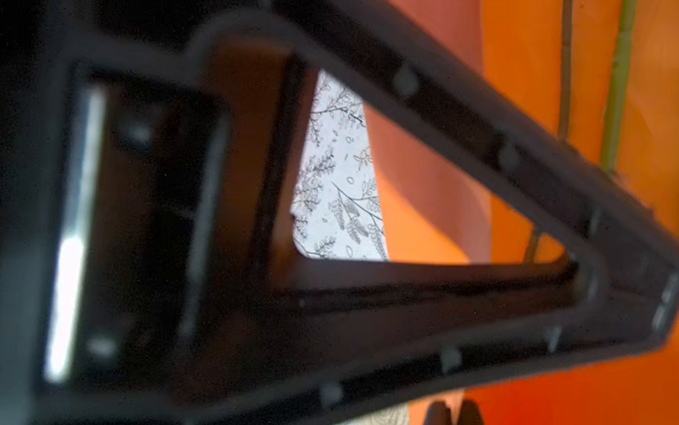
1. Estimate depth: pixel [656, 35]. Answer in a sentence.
From the lens, pixel [656, 35] is about 139 mm away.
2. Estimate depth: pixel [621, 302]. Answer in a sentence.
From the lens, pixel [621, 302] is about 57 mm away.
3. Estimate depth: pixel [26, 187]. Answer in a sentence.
From the lens, pixel [26, 187] is about 46 mm away.
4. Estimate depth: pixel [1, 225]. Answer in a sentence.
From the lens, pixel [1, 225] is about 48 mm away.
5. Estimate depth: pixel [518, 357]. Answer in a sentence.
From the lens, pixel [518, 357] is about 60 mm away.
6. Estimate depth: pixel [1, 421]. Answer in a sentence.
From the lens, pixel [1, 421] is about 53 mm away.
